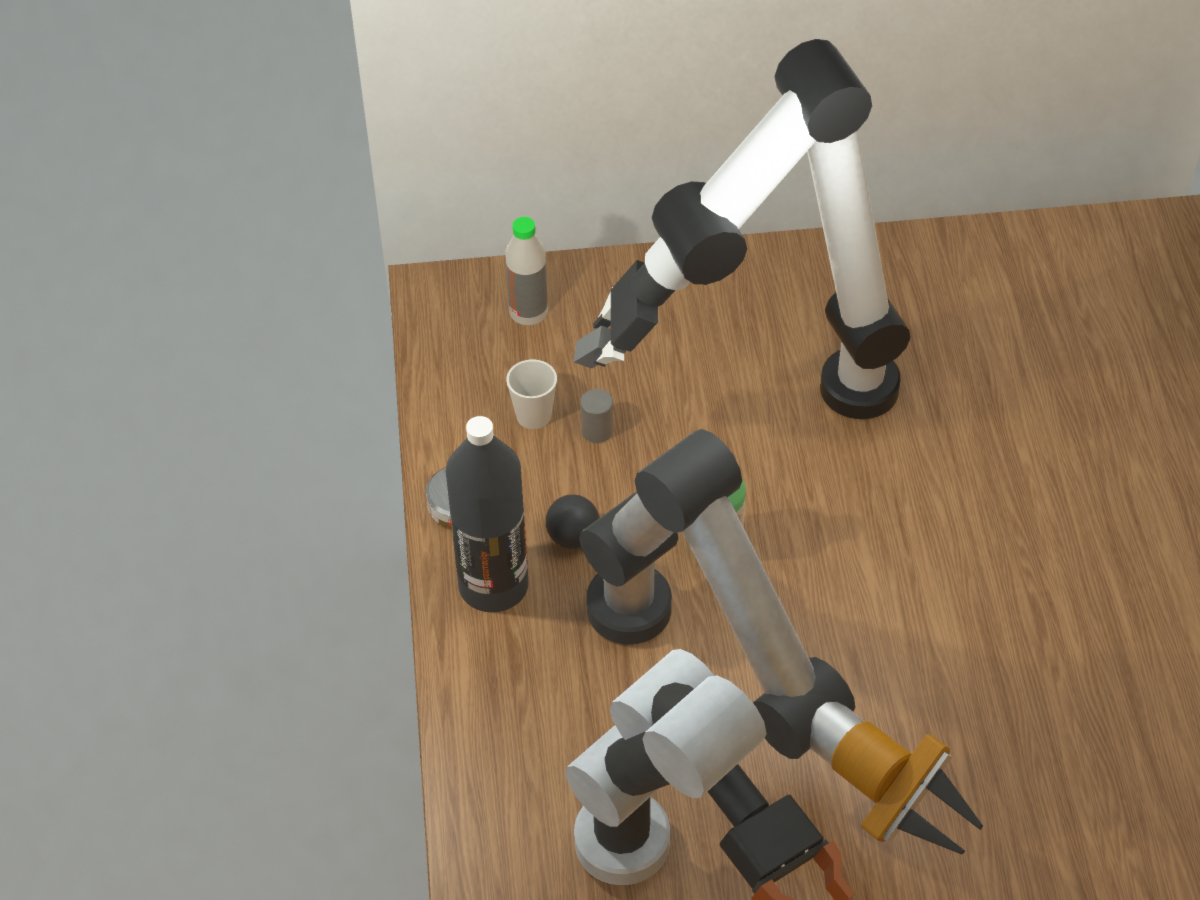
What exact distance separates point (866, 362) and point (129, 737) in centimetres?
148.3

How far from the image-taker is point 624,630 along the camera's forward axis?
266.3 cm

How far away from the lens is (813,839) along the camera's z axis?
7.318 ft

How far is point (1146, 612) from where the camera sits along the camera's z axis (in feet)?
8.883

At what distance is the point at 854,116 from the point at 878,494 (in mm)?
573

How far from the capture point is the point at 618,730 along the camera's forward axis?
2312 mm

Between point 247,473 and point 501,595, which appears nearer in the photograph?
point 501,595

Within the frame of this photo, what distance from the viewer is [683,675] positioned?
7.454 ft

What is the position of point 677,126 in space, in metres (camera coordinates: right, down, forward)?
(0.109, -0.455, 3.090)

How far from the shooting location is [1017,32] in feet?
9.912

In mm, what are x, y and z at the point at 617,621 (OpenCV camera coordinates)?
(21, 208, 2668)

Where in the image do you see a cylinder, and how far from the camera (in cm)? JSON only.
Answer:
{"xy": [596, 415], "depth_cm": 284.0}

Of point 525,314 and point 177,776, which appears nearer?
point 525,314

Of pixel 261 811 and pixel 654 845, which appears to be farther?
pixel 261 811

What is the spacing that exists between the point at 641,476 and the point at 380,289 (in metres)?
1.927

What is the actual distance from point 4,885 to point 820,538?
149.0 cm

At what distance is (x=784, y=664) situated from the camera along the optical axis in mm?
2423

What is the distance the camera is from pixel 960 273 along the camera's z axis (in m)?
3.066
